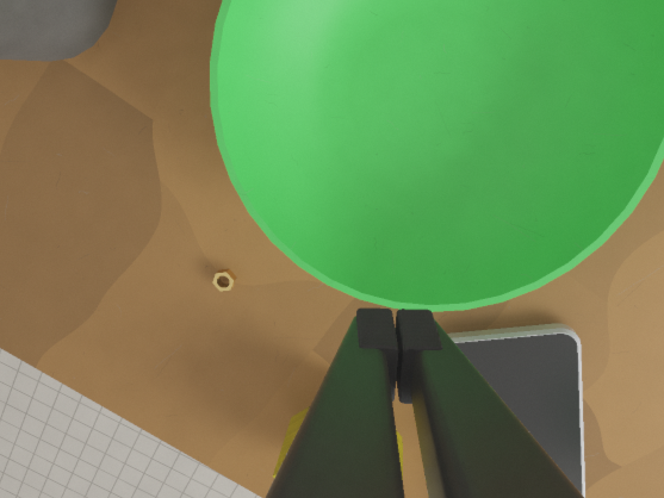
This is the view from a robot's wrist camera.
estimated 3D distance, point (318,161) to the nut at (223,285) ... 82 millimetres.
camera-to-bowl at (446,97) distance ... 212 millimetres.
real distance the bowl at (446,97) to point (297,325) ... 132 millimetres.
z offset the nut at (223,285) from point (318,161) ... 34 millimetres.
point (382,236) depth value ... 223 millimetres.
measured depth of point (399,431) ... 273 millimetres.
viewer distance to point (318,216) ... 218 millimetres.
